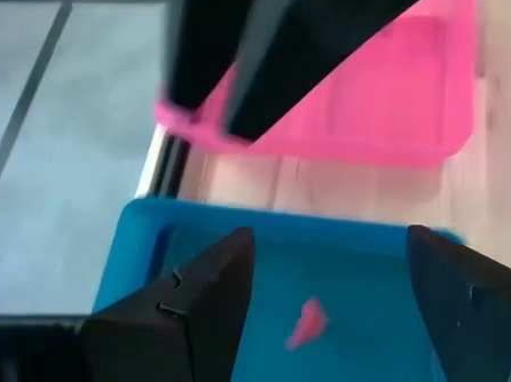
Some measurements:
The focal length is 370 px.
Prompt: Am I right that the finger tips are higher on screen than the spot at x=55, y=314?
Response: Yes.

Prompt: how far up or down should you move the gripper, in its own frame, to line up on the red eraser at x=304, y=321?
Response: Down 6.1 inches.

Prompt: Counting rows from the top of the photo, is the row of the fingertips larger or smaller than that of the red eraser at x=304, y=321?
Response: Smaller.

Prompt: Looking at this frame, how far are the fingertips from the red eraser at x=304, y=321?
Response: 8.3 inches.

